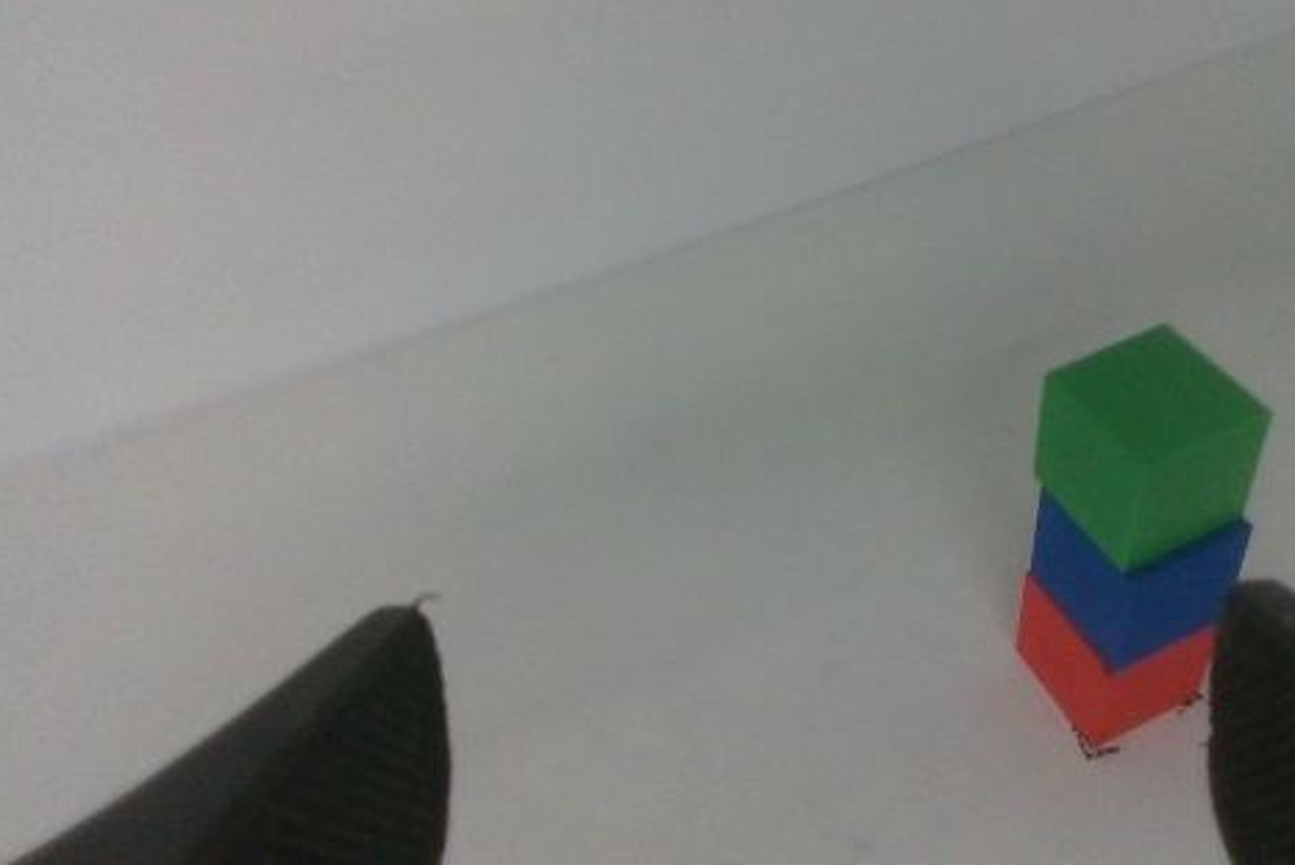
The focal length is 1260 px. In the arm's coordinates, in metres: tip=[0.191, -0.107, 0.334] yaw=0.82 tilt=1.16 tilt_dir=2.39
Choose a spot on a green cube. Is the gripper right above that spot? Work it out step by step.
Green cube: pixel (1154, 429)
Spot straight below the gripper: below the picture
Gap right in the picture: about 0.107 m
Gap up in the picture: about 0.197 m
Picture right, in the arm's axes = (cos(yaw), sin(yaw)) = (cos(0.82), sin(0.82)) = (0.682, 0.731)
Picture up, in the arm's axes = (-sin(yaw), cos(yaw)) = (-0.731, 0.682)
Move = gap right * picture right + gap up * picture up = 0.107 * (0.682, 0.731) + 0.197 * (-0.731, 0.682) = (-0.071, 0.213) m
New position = tip + move = (0.191, -0.107) + (-0.071, 0.213) = (0.120, 0.106) m
Distance to move = sqrt((-0.071)^2 + 0.213^2) = 0.225 m
Lined up (within 0.02 m)? 0.225 >= 0.02, so no
